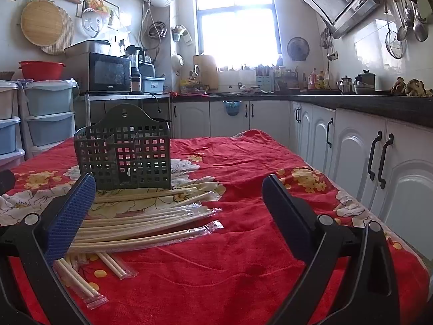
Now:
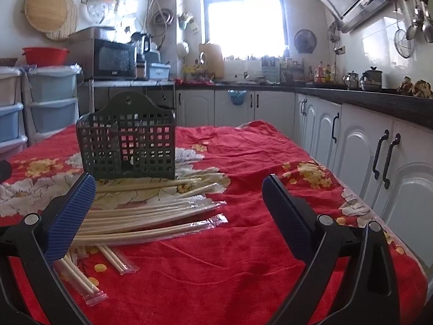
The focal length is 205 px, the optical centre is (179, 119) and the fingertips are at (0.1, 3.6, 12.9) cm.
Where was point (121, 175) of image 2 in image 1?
[118, 186]
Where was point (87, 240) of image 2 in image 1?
[86, 247]
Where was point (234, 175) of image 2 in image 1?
[229, 183]
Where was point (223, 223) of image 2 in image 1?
[219, 229]
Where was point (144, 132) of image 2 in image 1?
[139, 144]
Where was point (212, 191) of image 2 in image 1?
[207, 199]
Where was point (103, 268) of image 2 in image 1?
[102, 274]
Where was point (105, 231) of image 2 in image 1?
[104, 239]
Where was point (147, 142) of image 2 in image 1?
[143, 153]
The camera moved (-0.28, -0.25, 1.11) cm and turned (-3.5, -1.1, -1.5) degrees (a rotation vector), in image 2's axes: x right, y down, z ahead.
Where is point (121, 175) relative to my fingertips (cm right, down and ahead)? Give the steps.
In image 1: (118, 186)
Lens distortion: small
Corrected for the turn = (118, 186) rotated by (3.5, 1.1, 1.5) degrees = (122, 171)
Parallax in y = 171 - 175 = -4 px, too small to triangulate
Depth by eye ≈ 35.4 cm
Right of the camera ≈ -10.6 cm
Down from the camera ≈ 10.1 cm
Offset = (right, down, depth) - fingertips = (-10.6, 10.1, 35.4) - (0.1, 3.6, 12.9) = (-10.7, 6.5, 22.5) cm
Would the fingertips close on that exact spot? no
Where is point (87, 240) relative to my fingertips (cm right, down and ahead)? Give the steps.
In image 1: (86, 247)
Lens distortion: too large to triangulate
Depth by eye ≈ 18.1 cm
Right of the camera ≈ -10.2 cm
Down from the camera ≈ 13.3 cm
Offset = (right, down, depth) - fingertips = (-10.2, 13.3, 18.1) - (0.1, 3.6, 12.9) = (-10.3, 9.7, 5.2) cm
Would the fingertips close on that exact spot? no
